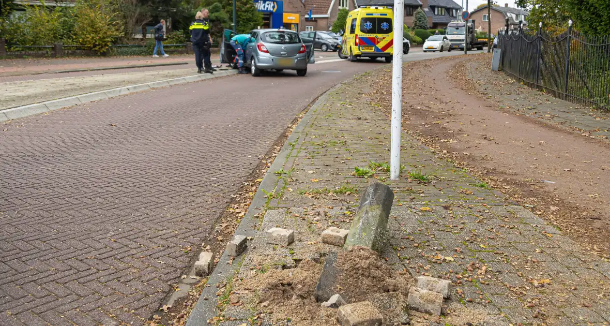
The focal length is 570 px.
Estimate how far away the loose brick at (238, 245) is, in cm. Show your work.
Edges: (226, 245), (246, 245)
Physical size ≈ 14.7 cm
Size in the image = 246 - 226 = 20 px
Distance = focal length × physical size / size in the image = 570 × 14.7 / 20 = 418.9 cm
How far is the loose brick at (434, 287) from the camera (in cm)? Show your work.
Edges: (416, 283), (451, 290)
Physical size ≈ 20.9 cm
Size in the image = √((451 - 416)² + (290 - 283)²) = 36 px
Distance = focal length × physical size / size in the image = 570 × 20.9 / 36 = 330.9 cm
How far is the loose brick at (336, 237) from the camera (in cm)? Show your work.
Edges: (321, 233), (345, 239)
Physical size ≈ 18.5 cm
Size in the image = √((345 - 321)² + (239 - 233)²) = 25 px
Distance = focal length × physical size / size in the image = 570 × 18.5 / 25 = 421.8 cm
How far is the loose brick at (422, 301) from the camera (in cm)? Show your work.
Edges: (407, 297), (441, 305)
Physical size ≈ 19.8 cm
Size in the image = √((441 - 407)² + (305 - 297)²) = 35 px
Distance = focal length × physical size / size in the image = 570 × 19.8 / 35 = 322.5 cm
